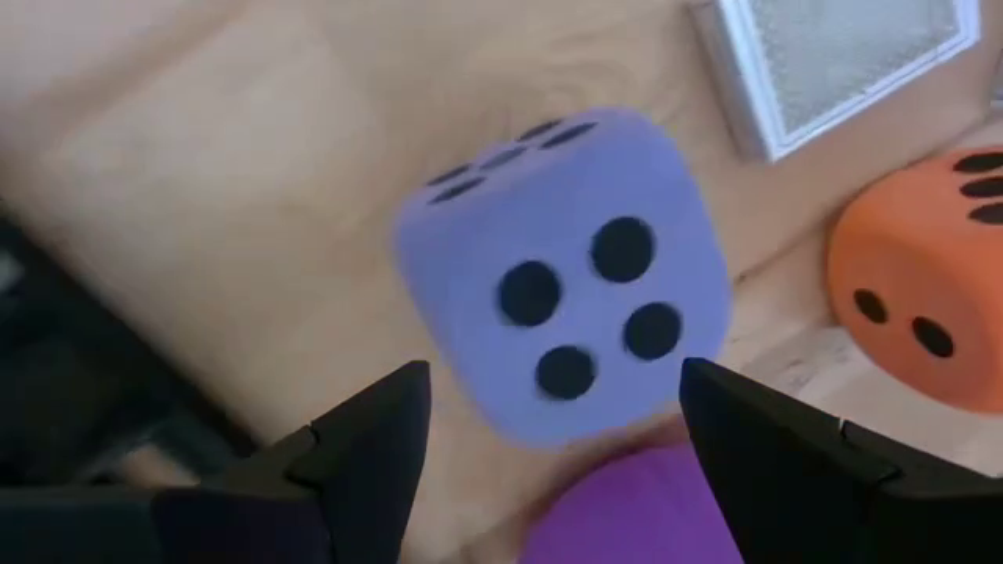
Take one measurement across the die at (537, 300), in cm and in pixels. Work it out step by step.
Actual size ≈ 7.2 cm
Edges: (441, 350), (709, 214)
Size in the image = √((709 − 441)² + (350 − 214)²) = 301 px
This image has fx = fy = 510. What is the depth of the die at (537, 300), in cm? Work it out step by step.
Distance = focal length × actual size ÷ size in the image = 510 × 7.2 ÷ 301 = 12.2 cm
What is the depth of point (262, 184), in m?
0.18
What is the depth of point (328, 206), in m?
0.18
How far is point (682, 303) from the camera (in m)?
0.13
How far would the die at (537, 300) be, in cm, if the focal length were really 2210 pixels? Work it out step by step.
Distance = focal length × actual size ÷ size in the image = 2210 × 7.2 ÷ 301 = 52.9 cm
